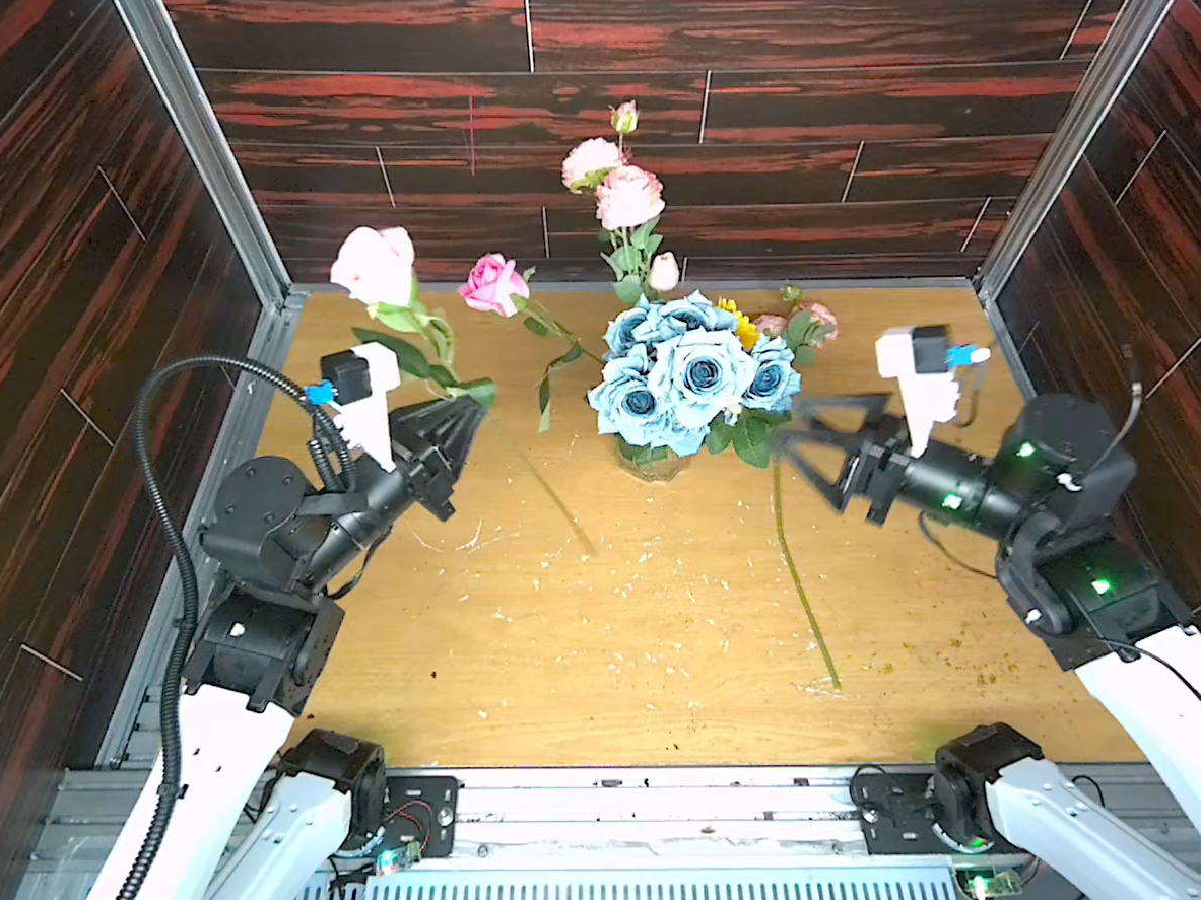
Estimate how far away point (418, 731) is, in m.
0.817
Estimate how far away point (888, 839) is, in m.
0.734
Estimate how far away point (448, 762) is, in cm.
79.2
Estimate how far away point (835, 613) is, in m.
0.886
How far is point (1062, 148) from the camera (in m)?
1.027
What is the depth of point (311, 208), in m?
1.135
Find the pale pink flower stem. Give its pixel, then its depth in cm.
(806, 328), 108.6 cm
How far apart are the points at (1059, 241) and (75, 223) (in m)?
1.263
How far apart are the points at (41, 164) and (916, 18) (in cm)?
97.7
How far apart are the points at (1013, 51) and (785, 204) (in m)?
0.341
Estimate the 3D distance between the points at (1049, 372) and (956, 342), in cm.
69.7
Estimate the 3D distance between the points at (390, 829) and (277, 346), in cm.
72.4
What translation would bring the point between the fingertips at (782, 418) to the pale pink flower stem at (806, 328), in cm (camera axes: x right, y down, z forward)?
15.2, -9.4, 46.5
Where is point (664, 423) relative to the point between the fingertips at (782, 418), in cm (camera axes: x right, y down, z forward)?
-9.4, 0.8, 4.2
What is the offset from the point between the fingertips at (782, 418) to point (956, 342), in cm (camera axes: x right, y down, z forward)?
10.9, -6.2, -7.7
